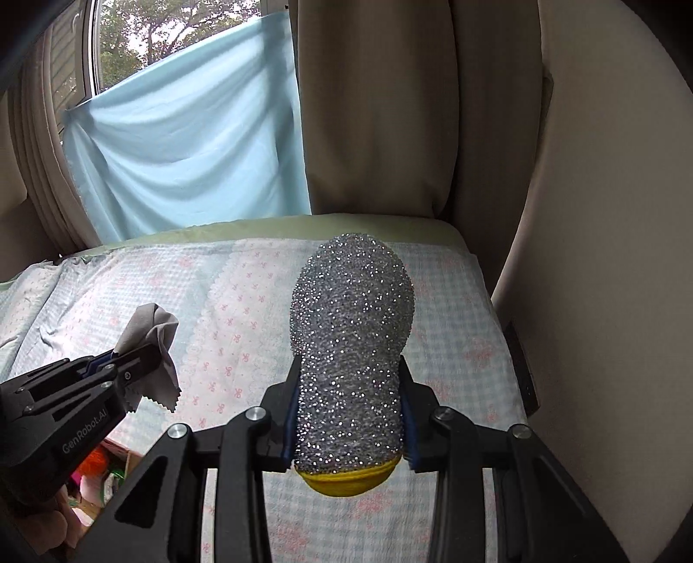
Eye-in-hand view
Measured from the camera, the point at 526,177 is 47.1 cm away.
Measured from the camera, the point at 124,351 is 13.0 cm away.
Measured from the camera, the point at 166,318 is 16.5 cm away.
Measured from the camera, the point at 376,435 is 7.2 cm away.
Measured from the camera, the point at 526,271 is 54.0 cm away.
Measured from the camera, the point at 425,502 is 23.2 cm away.
